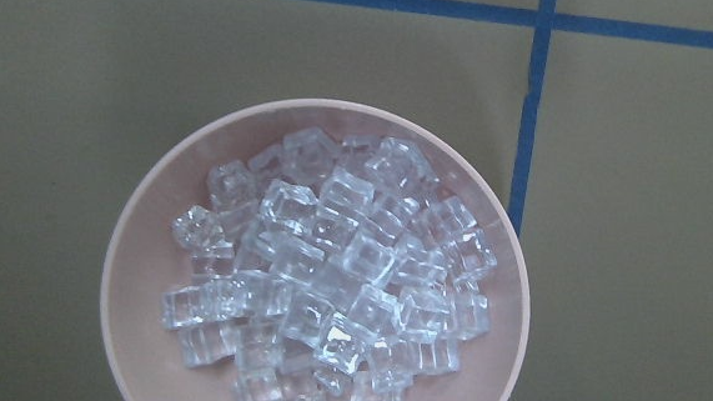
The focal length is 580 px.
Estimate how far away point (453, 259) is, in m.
0.314
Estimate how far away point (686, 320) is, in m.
0.372
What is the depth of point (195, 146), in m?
0.267
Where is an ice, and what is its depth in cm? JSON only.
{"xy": [195, 229], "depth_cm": 31.4}
